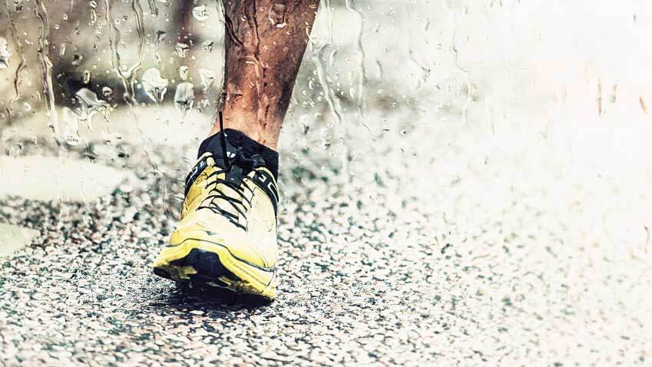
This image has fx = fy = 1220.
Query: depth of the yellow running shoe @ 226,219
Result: About 44.4 inches
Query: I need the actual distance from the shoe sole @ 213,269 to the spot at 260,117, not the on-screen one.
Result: About 8.6 inches
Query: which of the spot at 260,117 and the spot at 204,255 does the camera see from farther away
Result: The spot at 260,117
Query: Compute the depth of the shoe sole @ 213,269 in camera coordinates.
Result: About 42.2 inches
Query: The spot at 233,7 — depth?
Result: About 50.9 inches
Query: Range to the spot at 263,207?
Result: About 46.9 inches
